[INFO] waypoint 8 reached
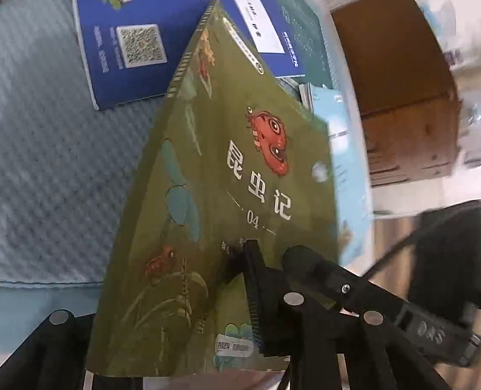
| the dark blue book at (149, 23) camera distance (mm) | 127 |
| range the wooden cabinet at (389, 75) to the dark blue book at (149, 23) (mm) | 564 |
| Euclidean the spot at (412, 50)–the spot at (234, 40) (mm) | 539 |
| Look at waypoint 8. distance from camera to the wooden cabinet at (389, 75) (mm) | 489 |
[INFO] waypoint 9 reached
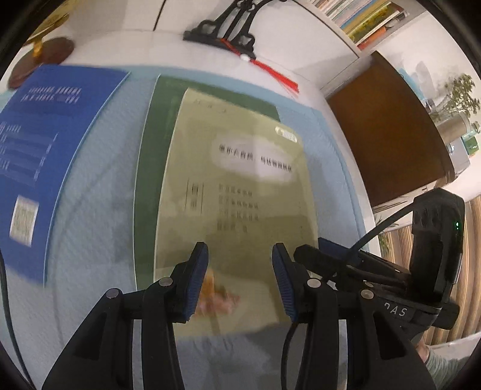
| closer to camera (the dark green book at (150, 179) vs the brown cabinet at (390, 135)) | dark green book |
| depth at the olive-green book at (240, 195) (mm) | 162 |
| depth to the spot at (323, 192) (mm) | 240 |
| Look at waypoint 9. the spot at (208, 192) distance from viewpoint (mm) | 148 |
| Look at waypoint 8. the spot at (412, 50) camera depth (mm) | 441 |
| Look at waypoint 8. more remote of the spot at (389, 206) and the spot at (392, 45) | spot at (389, 206) |
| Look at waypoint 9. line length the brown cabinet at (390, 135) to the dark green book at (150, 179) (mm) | 502 |
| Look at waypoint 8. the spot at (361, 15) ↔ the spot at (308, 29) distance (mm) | 396 |
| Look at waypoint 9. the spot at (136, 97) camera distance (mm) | 147 |
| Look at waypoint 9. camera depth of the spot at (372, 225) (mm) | 315 |
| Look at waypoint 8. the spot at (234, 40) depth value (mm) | 156 |
